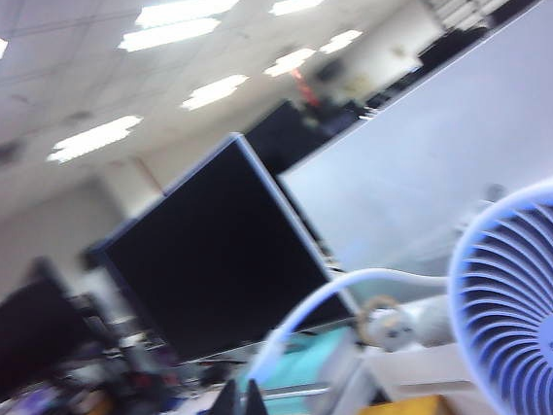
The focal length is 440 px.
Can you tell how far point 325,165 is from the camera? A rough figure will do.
31 in.
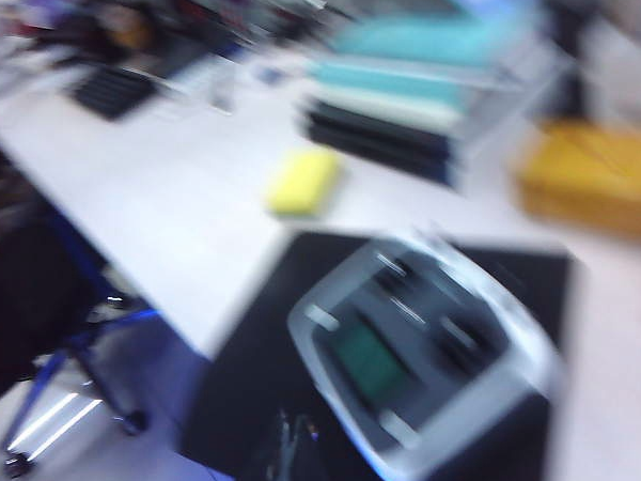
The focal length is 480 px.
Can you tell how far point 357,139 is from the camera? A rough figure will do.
25 in.
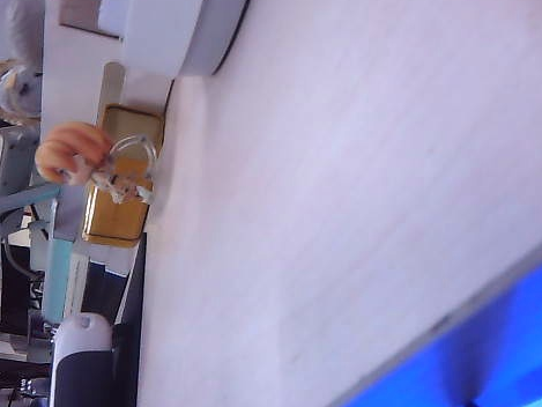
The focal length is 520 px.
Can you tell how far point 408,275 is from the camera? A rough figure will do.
3 in.
